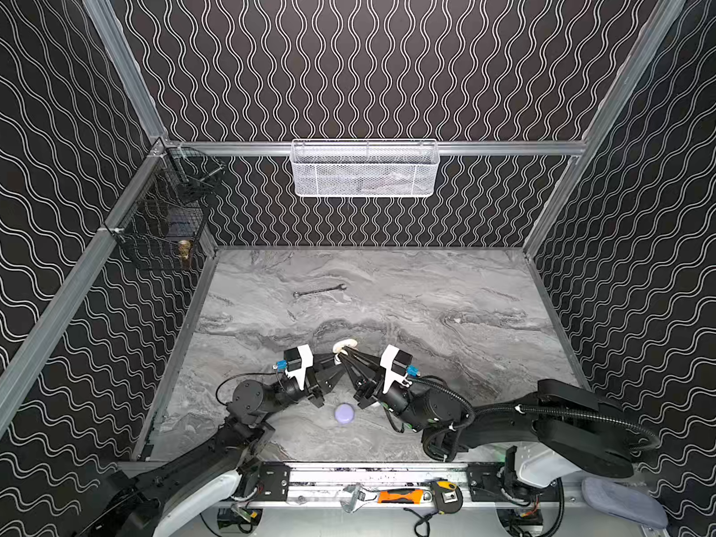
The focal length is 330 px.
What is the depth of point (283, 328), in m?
1.026
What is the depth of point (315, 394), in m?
0.626
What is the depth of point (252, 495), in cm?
73.5
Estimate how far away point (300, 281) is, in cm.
113.9
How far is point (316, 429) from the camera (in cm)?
84.1
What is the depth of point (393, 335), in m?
1.010
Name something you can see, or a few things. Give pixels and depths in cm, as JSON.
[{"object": "adjustable wrench", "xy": [349, 496], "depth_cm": 73.7}, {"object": "purple round charging case", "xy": [344, 414], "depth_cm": 84.5}, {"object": "orange utility knife", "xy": [417, 496], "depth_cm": 73.4}, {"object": "steel combination wrench", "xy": [339, 285], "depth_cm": 111.8}]
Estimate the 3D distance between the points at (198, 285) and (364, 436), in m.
0.775
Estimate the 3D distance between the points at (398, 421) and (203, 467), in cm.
33.7
